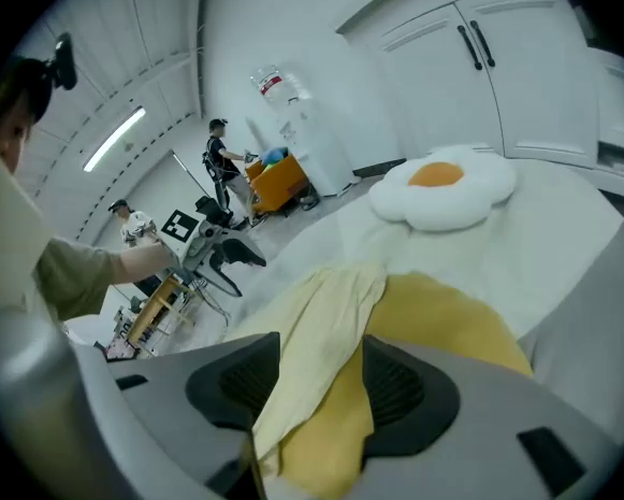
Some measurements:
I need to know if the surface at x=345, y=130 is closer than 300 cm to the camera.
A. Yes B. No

A. Yes

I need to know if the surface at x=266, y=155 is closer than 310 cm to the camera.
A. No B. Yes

B. Yes

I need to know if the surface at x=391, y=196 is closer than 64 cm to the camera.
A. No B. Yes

B. Yes

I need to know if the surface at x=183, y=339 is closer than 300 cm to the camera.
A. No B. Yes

B. Yes

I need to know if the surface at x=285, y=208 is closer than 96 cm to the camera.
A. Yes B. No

B. No

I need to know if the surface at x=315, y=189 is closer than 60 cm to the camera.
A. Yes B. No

B. No

